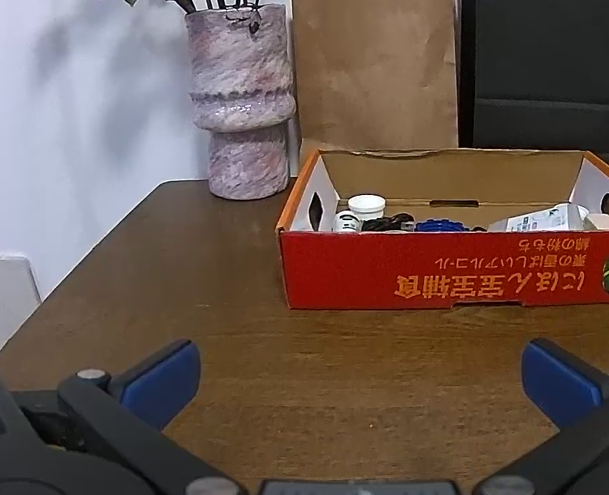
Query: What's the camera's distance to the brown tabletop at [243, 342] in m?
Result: Somewhere near 0.382 meters.
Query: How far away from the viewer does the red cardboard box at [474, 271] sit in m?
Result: Roughly 0.374 meters from the viewpoint.
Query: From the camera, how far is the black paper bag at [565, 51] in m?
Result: Close to 0.507 meters.
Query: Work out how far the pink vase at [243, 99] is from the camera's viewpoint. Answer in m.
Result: Close to 0.578 meters.
